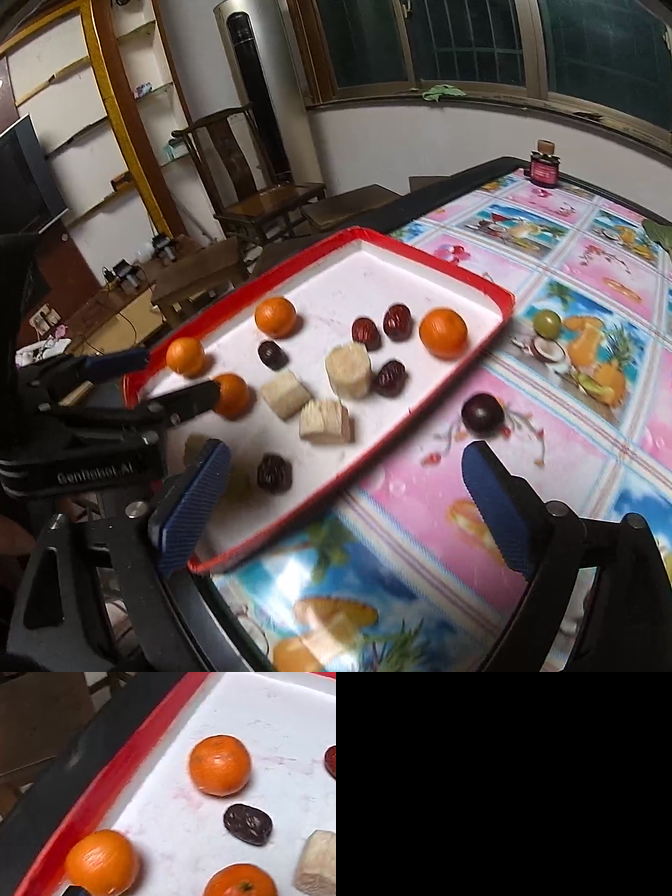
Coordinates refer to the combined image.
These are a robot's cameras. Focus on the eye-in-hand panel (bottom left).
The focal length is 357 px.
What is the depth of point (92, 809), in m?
0.187
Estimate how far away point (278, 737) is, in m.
0.255
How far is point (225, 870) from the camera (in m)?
0.162
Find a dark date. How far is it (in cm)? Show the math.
Position in the image: (247, 823)
Opposite edges: (223, 816), (271, 832)
Span in pixels = √((271 - 223)² + (832 - 816)²) = 51 px
Actual span ≈ 2.8 cm
Distance from the camera = focal length × actual span / span in pixels = 357 × 2.8 / 51 = 19.6 cm
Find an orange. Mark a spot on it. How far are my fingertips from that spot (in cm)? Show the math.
Where the fingertips would meet: pixel (213, 885), depth ≈ 13.1 cm
Orange: pixel (219, 766), depth ≈ 19.8 cm
Forward = object depth - fingertip depth = 19.8 - 13.1 = 6.7 cm
Right of the fingertips ≈ 0.3 cm
Down from the fingertips ≈ -5.0 cm
Straight-line distance = √(forward² + right² + down²) = √(6.7² + 0.3² + (-5.0)²) = 8.4 cm
